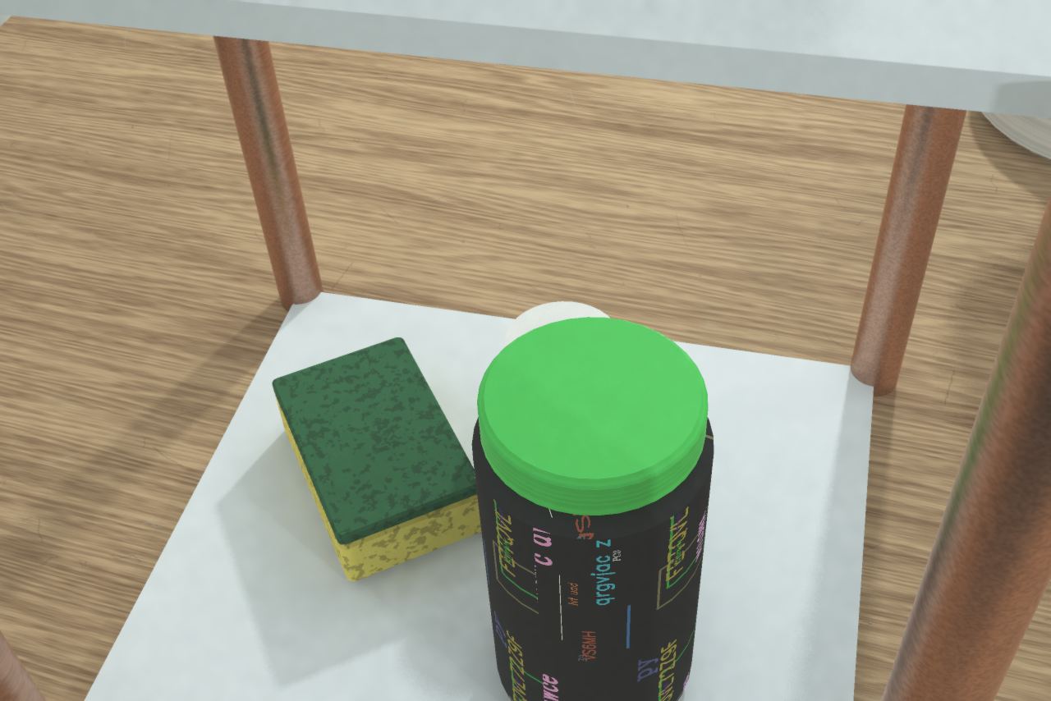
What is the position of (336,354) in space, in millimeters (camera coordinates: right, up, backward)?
(-84, -2, -552)

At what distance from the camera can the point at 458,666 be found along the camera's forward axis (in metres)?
0.442

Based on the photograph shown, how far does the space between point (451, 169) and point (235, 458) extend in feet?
0.696

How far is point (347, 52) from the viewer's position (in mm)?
732

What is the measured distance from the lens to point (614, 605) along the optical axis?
13.93 inches

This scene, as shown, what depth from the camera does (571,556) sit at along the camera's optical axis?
0.337 meters

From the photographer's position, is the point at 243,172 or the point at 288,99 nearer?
the point at 243,172

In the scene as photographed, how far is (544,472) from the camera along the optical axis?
32.2 cm

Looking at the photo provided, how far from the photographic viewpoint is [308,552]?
0.479 m

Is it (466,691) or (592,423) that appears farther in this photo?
(466,691)

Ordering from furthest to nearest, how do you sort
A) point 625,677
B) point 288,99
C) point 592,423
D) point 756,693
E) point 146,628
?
point 288,99 > point 146,628 > point 756,693 > point 625,677 > point 592,423

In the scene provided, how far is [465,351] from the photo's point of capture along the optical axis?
1.803 ft

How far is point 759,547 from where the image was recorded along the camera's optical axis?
0.471 m

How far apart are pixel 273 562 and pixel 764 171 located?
1.061 ft

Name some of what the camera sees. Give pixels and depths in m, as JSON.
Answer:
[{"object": "jar", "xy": [593, 510], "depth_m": 0.325}]

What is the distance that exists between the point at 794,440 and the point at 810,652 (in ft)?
0.321

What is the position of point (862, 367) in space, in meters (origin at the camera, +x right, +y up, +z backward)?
(0.141, -0.007, -0.521)

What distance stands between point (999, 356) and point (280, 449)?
14.61 inches
